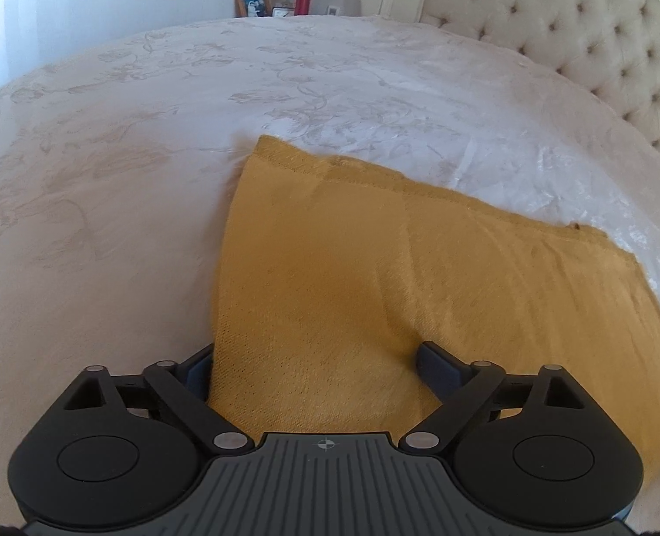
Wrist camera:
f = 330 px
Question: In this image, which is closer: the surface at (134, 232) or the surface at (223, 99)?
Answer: The surface at (134, 232)

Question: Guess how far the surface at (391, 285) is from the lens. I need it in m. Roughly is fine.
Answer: 0.15m

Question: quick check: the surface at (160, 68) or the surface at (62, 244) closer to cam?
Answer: The surface at (62, 244)

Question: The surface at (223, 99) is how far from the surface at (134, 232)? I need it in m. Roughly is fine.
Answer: 0.20m

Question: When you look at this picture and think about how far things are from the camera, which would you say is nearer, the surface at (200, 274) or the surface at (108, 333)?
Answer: The surface at (108, 333)

